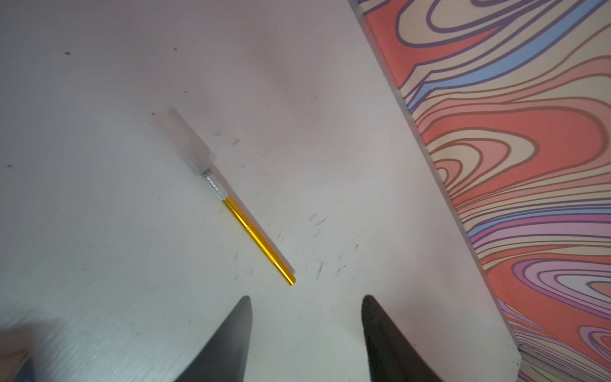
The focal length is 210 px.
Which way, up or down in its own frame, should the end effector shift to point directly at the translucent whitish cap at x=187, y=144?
up

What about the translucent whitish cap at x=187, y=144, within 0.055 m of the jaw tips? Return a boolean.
false

